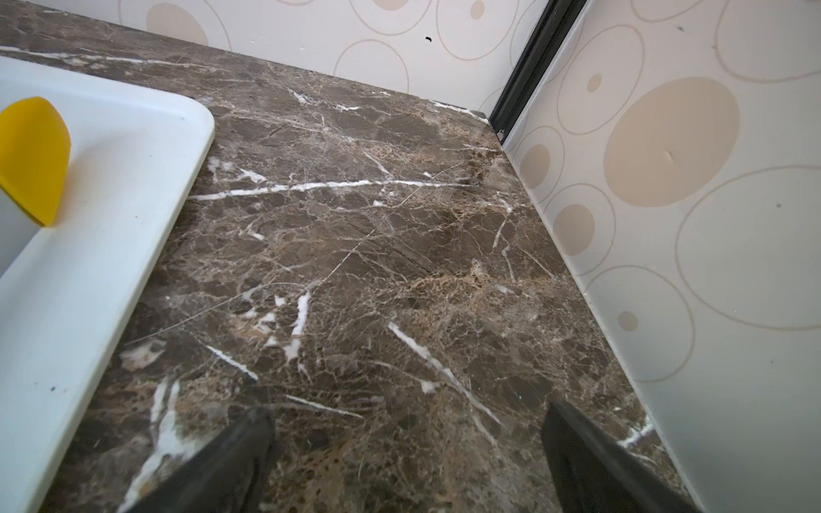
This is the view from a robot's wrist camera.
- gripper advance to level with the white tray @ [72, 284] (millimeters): 55
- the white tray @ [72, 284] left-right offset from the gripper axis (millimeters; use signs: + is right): -164
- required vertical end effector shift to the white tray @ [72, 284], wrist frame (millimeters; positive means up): +14
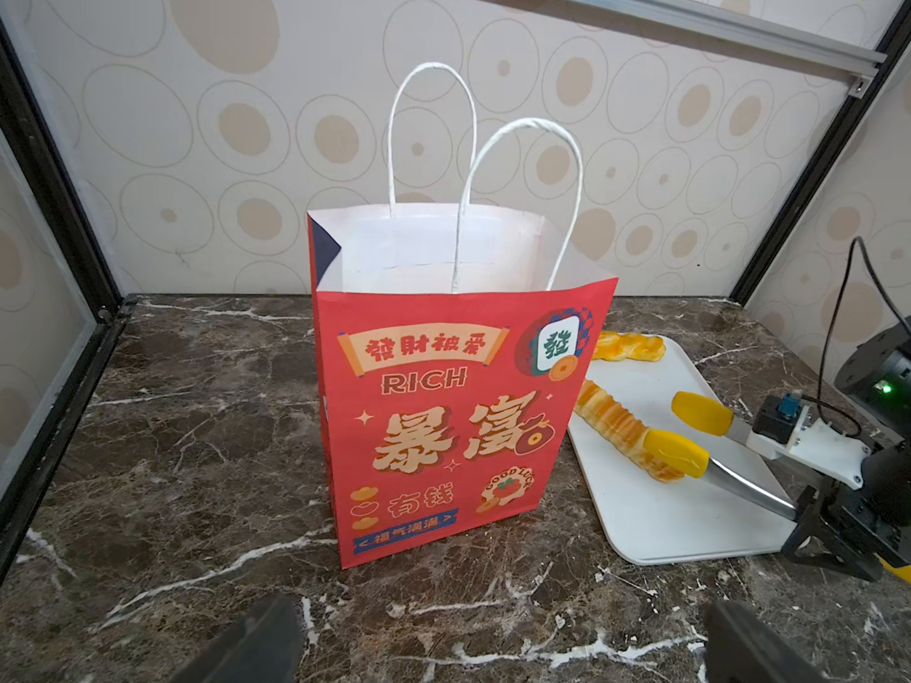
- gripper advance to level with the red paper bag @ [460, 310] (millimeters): 191
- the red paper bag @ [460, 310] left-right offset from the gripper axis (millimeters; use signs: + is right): -25
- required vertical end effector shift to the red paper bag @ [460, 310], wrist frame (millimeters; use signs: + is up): +3
